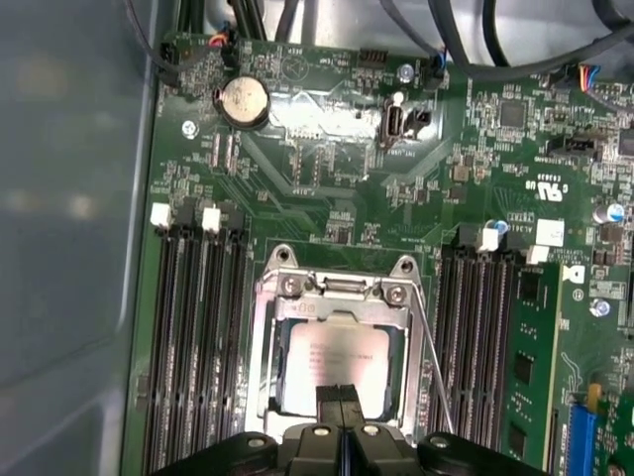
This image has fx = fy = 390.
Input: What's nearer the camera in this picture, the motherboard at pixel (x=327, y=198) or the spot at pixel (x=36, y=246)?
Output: the spot at pixel (x=36, y=246)
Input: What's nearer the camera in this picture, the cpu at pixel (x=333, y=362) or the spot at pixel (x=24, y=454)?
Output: the spot at pixel (x=24, y=454)
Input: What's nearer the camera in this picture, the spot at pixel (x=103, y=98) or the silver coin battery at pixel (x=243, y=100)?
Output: the spot at pixel (x=103, y=98)
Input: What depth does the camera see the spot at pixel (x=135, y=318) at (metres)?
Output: 0.172 m
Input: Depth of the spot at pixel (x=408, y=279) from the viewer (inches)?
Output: 6.9 in
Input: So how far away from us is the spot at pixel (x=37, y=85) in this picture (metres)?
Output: 0.103 m
